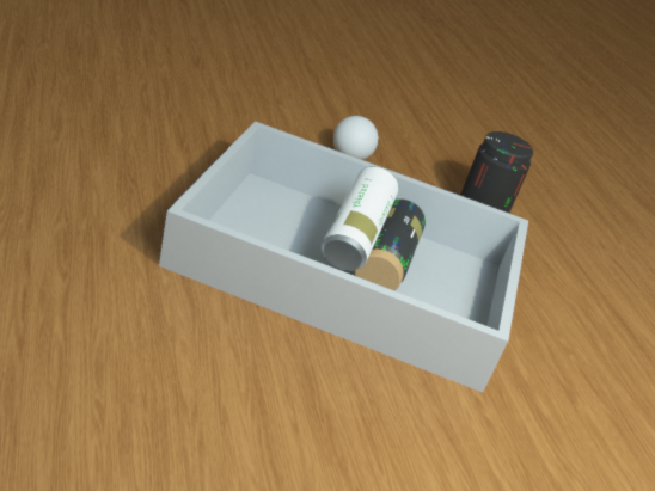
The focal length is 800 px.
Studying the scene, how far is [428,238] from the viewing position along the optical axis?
1.070 meters

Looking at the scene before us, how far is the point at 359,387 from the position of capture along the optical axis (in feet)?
2.684

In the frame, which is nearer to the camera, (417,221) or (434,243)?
(417,221)

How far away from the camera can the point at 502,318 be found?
33.21 inches

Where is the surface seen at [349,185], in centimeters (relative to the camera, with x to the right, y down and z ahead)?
(2.9, -7.9, 106.5)

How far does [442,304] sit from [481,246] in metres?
0.131

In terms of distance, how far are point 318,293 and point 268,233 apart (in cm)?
16.8

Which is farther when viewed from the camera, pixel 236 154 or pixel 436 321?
pixel 236 154

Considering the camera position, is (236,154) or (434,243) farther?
(434,243)

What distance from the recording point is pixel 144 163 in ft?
3.487

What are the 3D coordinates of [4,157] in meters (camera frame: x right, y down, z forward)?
(-0.401, -0.110, 0.998)

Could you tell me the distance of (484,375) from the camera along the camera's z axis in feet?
2.770

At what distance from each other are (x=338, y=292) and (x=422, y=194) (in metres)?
0.253

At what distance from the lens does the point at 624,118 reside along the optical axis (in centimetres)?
162.2

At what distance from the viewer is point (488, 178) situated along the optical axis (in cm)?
108.3

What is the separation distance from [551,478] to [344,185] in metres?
0.461

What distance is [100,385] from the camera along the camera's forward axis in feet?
2.429
